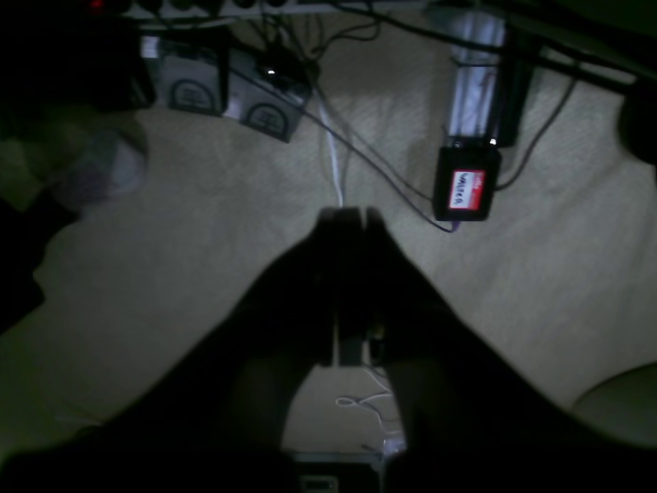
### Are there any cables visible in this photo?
Yes, several cables are visible.

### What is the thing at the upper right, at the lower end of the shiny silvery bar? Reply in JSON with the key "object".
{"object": "small black box with a red and white label"}

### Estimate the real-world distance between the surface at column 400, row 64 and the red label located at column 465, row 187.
distance from the surface at column 400, row 64 to the red label located at column 465, row 187 is roughly 22.5 cm

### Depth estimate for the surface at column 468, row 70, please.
The surface at column 468, row 70 lies at roughly 54.3 cm from the camera.

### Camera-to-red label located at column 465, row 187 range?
The red label located at column 465, row 187 has a depth from the camera of 62.1 cm.

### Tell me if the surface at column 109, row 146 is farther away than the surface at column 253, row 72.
yes

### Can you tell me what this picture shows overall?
It is a dim view of a beige surface with cables and electronic-looking gear along the top, and the dark, blurry shape of what looks like a gripper reaching in from the bottom.

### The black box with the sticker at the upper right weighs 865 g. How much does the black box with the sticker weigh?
It weighs 865 g.

